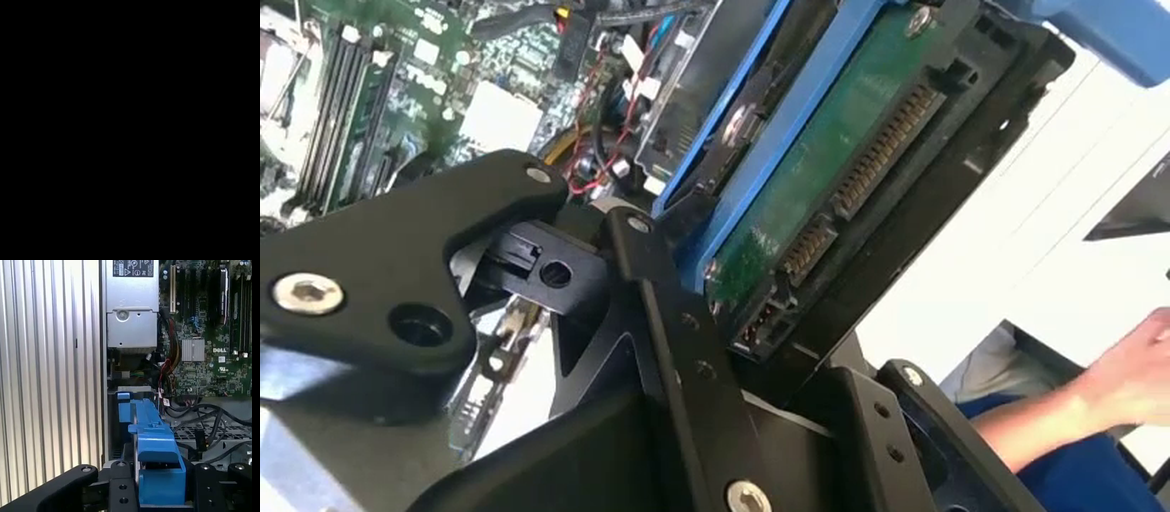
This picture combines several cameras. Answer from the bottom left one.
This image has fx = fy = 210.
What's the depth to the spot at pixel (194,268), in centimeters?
39.9 cm.

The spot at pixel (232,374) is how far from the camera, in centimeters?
41.2 cm.

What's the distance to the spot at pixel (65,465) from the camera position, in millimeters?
460 mm.

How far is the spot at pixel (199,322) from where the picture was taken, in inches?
15.9 in.

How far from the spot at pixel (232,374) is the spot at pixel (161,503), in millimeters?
377 mm.

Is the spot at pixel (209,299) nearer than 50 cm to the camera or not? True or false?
True.

